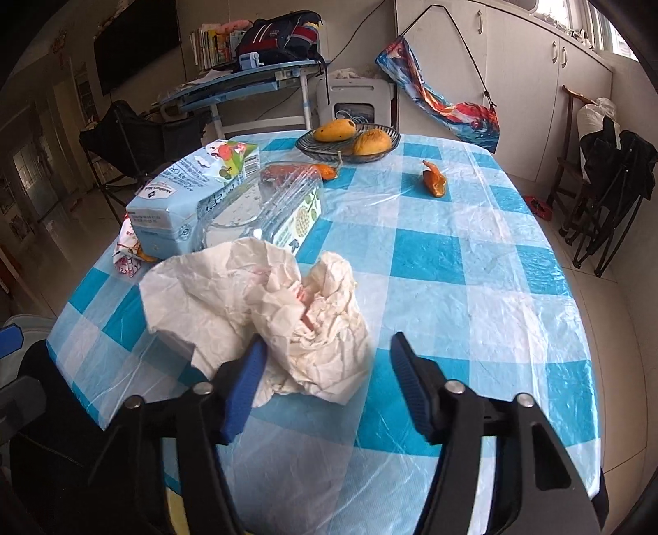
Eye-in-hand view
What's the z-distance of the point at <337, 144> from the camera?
0.343 meters
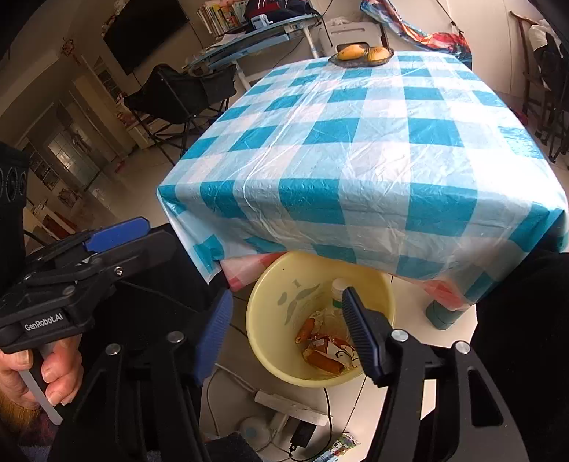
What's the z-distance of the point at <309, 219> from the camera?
0.213 meters
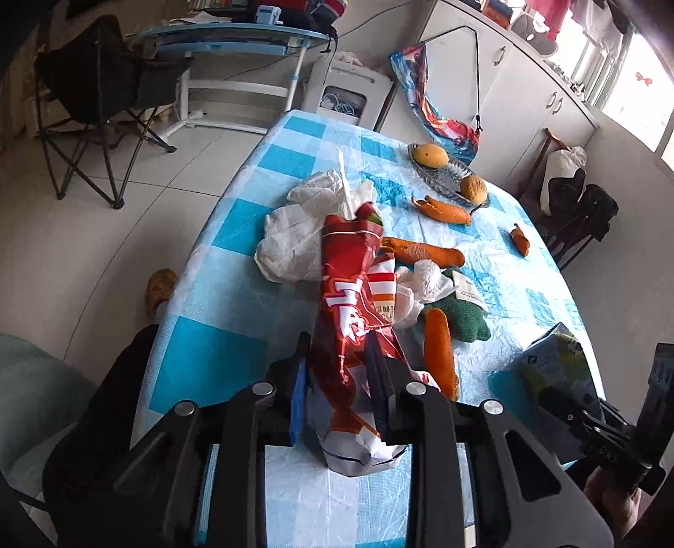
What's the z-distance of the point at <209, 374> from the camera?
0.114 meters
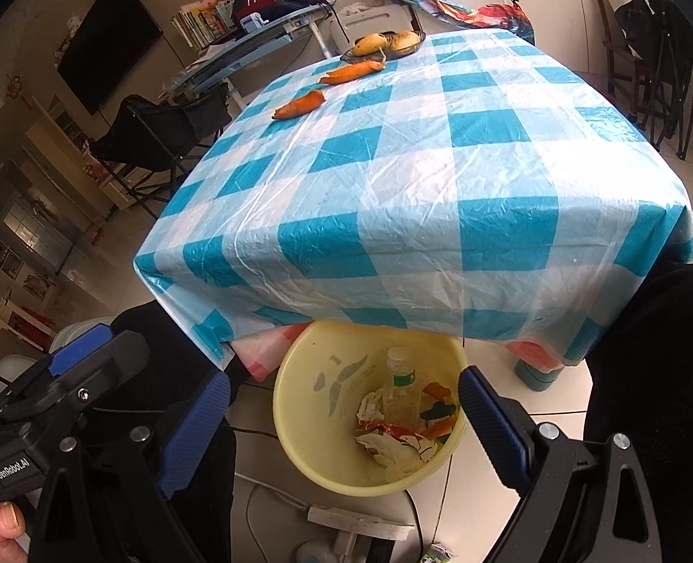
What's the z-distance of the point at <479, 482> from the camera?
0.358 meters
